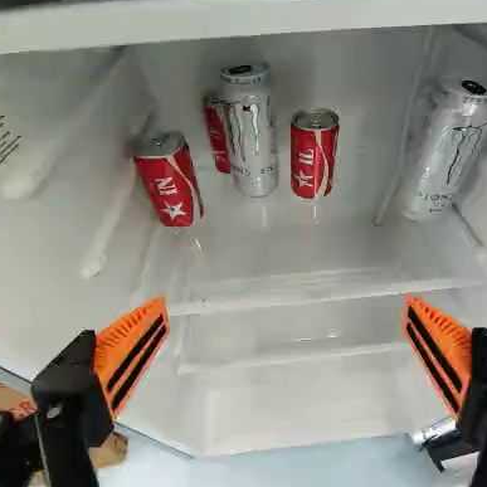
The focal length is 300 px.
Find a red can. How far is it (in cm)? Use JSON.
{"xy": [169, 180], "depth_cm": 32.2}
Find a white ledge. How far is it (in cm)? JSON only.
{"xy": [295, 18], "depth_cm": 13.8}
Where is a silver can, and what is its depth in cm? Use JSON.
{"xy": [251, 132], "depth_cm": 34.0}
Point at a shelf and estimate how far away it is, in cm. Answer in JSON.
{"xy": [290, 253], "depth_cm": 55.2}
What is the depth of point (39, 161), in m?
0.199
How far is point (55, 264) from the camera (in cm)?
20.7
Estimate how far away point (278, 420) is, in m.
0.569
